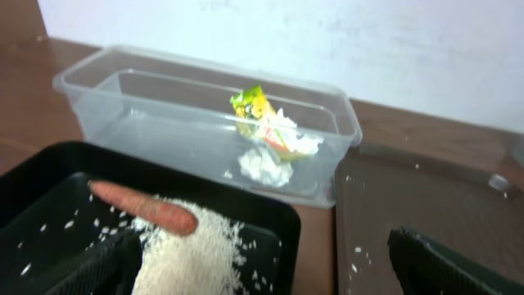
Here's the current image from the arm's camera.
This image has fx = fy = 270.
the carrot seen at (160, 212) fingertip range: 18.5 centimetres
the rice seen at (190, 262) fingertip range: 17.5 centimetres
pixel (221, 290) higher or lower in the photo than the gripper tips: lower
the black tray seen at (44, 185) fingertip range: 28.3 centimetres
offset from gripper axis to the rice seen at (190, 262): 6.6 centimetres to the left; 12.7 centimetres down
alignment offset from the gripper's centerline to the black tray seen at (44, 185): 22.4 centimetres to the left; 8.1 centimetres down
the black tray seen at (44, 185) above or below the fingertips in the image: above
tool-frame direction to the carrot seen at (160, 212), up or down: down
